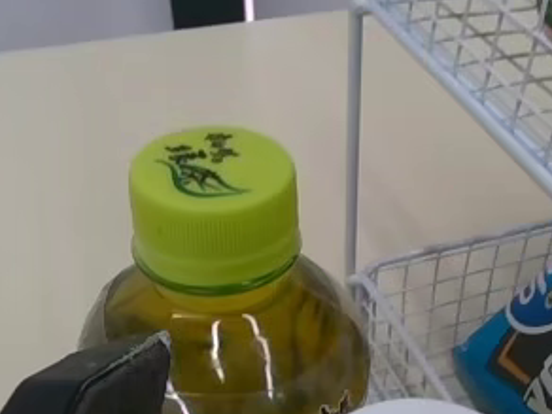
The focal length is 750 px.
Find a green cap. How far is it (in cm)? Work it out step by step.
Pixel: (208, 188)
Edges: (132, 212), (295, 202)
Span in the image = √((295 − 132)² + (212 − 202)²) = 163 px
Actual span ≈ 2.8 cm
Distance = focal length × actual span / span in the image = 750 × 2.8 / 163 = 12.9 cm
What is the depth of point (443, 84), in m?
0.171
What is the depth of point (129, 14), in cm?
67.9
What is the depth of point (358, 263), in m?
0.349
